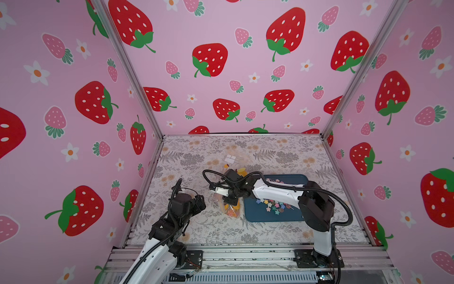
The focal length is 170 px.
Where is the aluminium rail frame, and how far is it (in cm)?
(217, 258), 77.2 cm
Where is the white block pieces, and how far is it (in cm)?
(229, 158), 106.7 cm
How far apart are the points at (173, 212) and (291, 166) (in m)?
0.75
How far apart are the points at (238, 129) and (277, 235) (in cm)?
73.7
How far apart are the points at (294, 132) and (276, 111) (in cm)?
26.1
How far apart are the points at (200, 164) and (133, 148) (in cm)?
38.5
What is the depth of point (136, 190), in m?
0.99
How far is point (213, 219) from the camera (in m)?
0.88
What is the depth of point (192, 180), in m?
1.01
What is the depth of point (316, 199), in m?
0.54
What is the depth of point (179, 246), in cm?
66.6
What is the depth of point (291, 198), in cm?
52.0
